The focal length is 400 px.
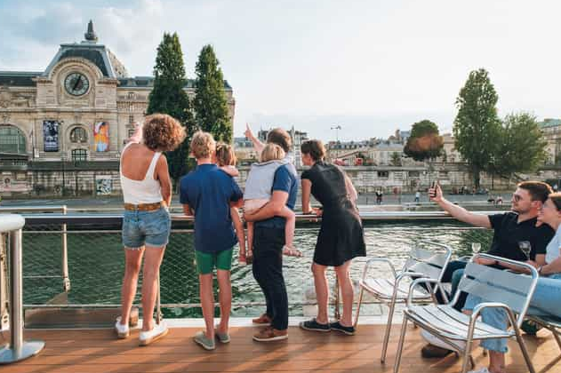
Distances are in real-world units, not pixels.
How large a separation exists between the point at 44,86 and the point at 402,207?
45240 mm

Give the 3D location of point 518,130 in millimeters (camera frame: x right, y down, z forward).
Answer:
(24900, -5825, 43024)

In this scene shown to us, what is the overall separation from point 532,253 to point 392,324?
1.37 m

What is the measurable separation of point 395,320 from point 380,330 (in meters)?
0.39

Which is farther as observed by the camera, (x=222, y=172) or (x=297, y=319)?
(x=297, y=319)

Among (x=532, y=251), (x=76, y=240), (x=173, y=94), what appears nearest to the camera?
(x=532, y=251)

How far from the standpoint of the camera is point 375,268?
13.0 m

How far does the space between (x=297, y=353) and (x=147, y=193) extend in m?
1.72

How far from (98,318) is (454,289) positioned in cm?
313

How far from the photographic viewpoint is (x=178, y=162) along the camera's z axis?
3338 centimetres

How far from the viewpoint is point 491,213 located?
141 inches

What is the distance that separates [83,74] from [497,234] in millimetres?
55315

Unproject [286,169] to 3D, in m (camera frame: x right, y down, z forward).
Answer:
(0.05, -0.14, 3.22)

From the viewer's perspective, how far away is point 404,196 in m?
41.9

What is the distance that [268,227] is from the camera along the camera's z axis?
3.19 metres

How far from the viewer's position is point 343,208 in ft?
11.0

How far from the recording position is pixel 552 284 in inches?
103

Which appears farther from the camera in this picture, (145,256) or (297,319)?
(297,319)

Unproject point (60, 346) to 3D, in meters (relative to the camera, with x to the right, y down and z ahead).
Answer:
(-1.77, 1.29, 3.07)

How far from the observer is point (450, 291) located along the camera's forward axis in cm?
354

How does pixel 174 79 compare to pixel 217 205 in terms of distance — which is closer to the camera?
pixel 217 205

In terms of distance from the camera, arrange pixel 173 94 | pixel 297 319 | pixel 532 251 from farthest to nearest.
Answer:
pixel 173 94 → pixel 297 319 → pixel 532 251

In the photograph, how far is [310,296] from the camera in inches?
239
